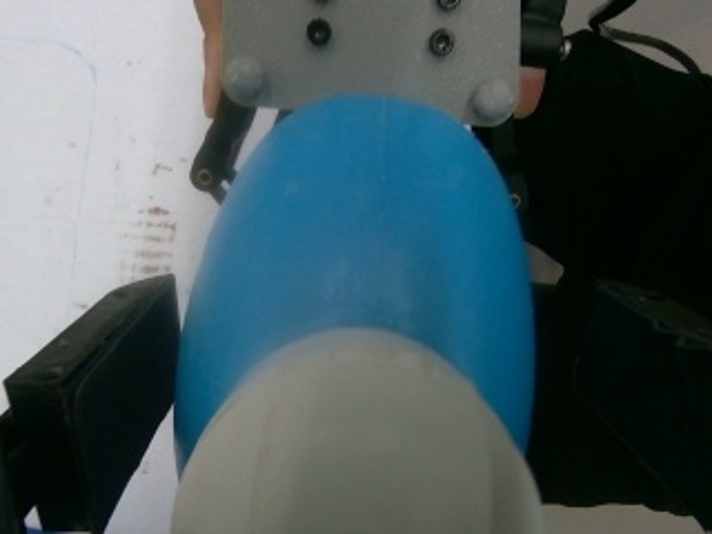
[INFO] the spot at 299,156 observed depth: 0.10 metres.
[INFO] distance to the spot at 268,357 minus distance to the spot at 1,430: 0.02 metres.
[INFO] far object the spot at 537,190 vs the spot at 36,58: The spot at 537,190.
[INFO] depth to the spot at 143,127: 0.36 metres.
